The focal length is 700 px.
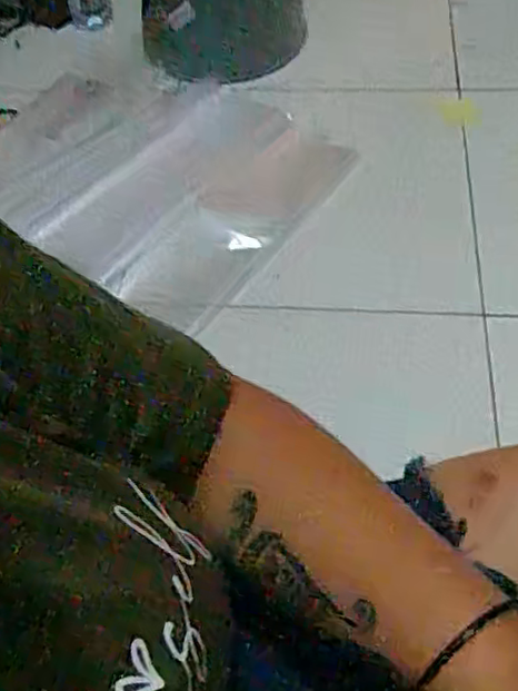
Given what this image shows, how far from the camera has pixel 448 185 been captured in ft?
2.95

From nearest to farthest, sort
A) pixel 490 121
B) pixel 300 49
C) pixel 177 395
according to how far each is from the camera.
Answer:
pixel 177 395 < pixel 300 49 < pixel 490 121

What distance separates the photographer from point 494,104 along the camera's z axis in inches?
38.26

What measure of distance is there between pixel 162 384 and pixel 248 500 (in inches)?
2.44

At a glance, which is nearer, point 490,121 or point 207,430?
point 207,430

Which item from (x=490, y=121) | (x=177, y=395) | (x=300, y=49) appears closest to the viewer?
(x=177, y=395)

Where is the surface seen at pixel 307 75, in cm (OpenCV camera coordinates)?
(6.1, -33.9, 87.1)

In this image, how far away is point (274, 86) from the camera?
900 millimetres

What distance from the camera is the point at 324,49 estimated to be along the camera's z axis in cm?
85.3

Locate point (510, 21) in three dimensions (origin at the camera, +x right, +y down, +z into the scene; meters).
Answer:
(0.328, -0.421, 0.896)

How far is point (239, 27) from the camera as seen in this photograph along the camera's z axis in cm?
86.2

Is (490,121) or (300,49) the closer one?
(300,49)

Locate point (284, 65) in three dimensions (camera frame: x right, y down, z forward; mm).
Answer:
(31, -352, 872)

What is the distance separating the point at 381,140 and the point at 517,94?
0.23 m

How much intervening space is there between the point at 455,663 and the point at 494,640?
0.052 ft

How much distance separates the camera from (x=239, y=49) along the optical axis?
0.89 meters

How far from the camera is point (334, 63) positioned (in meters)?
0.87

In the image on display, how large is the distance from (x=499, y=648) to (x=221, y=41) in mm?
828

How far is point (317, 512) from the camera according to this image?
0.997 ft

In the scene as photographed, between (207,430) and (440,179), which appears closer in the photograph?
(207,430)

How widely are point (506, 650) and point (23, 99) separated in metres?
1.06

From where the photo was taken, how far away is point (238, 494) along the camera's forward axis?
0.998ft

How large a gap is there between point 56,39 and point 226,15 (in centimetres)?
33.6
